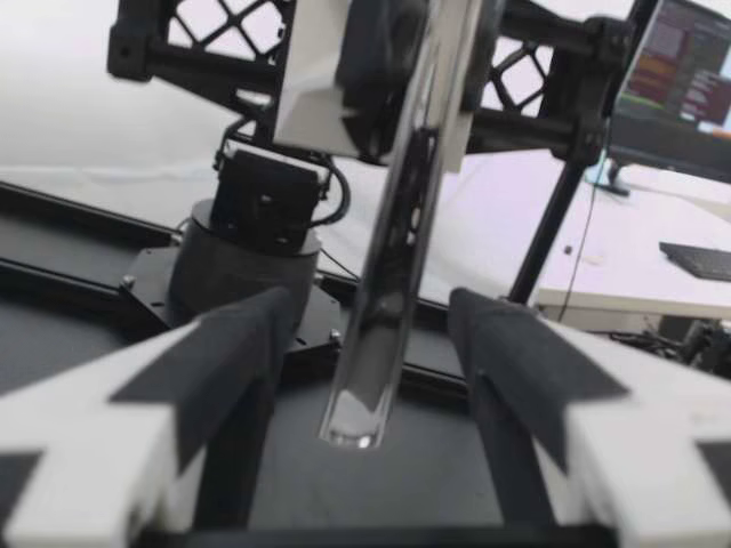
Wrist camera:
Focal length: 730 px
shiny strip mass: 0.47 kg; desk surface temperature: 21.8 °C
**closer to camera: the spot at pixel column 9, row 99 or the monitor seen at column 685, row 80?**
the spot at pixel column 9, row 99

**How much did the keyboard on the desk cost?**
I can't tell the keyboard's price from the photo.

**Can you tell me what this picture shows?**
A gripper's black and white fingers are in front of a shiny, clear strip, with a black robot base behind it and a white desk holding a screen and keyboard to the right.

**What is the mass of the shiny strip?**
The shiny strip's mass is 0.47 kg.

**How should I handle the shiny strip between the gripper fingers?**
Gently, by its edges.

